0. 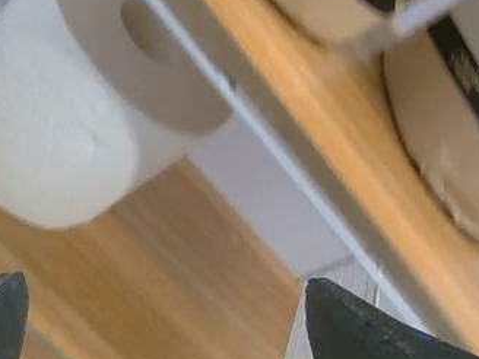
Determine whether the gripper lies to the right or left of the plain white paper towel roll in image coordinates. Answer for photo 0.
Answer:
Right.
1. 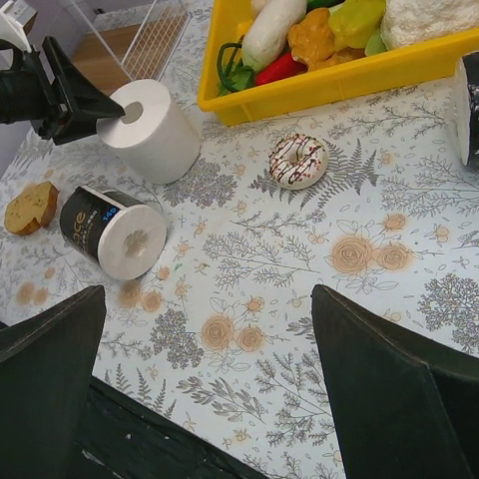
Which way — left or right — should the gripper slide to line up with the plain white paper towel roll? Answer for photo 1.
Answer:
Left.
